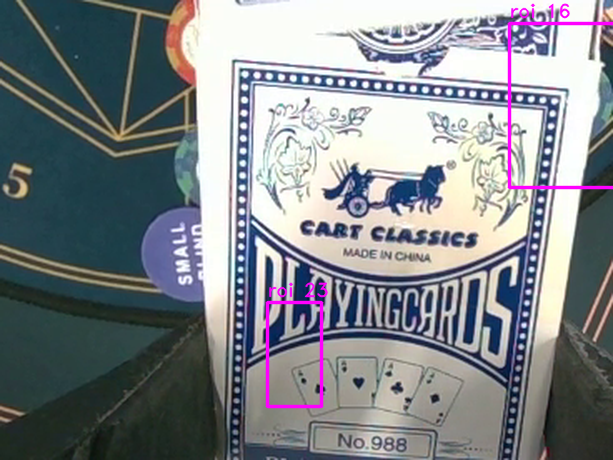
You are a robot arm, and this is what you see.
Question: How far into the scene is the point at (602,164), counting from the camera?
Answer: About 338 mm from the camera.

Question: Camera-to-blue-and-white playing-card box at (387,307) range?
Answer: 124 mm.

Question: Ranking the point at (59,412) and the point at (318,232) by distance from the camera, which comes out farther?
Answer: Looks like the point at (318,232).

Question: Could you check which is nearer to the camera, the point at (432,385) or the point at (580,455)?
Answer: That's the point at (580,455).

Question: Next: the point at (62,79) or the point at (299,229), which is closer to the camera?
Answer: The point at (299,229) is in front.

